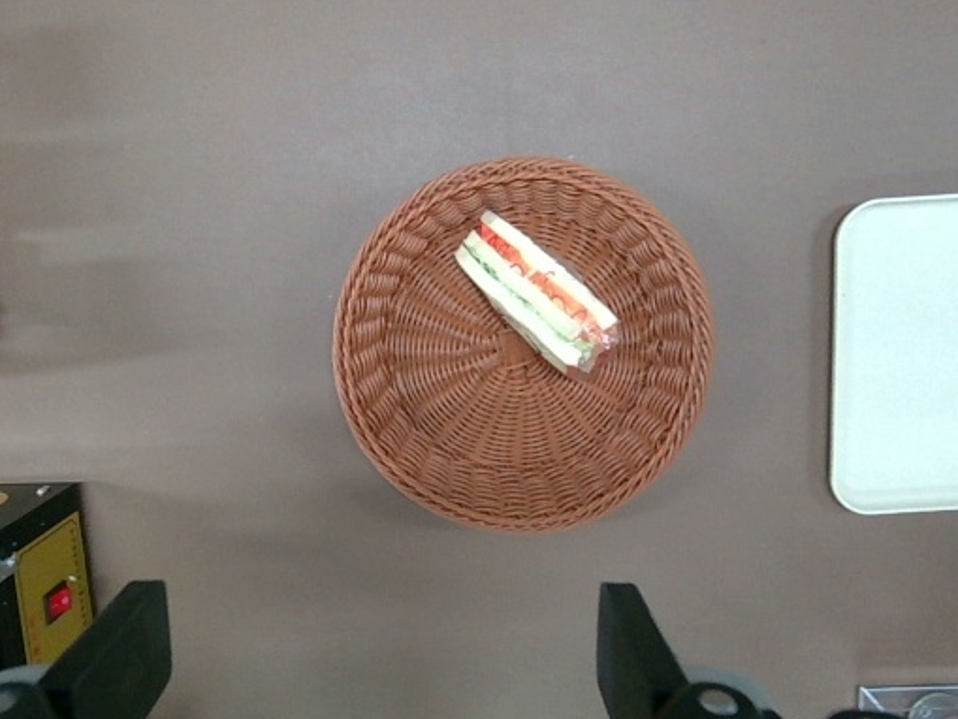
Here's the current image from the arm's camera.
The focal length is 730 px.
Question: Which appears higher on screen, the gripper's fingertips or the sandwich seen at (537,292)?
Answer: The sandwich seen at (537,292).

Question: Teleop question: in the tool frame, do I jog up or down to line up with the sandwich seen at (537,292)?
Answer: Up.

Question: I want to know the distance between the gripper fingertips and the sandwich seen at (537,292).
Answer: About 15.0 in.

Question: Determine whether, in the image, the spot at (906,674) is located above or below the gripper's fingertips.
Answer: Below.

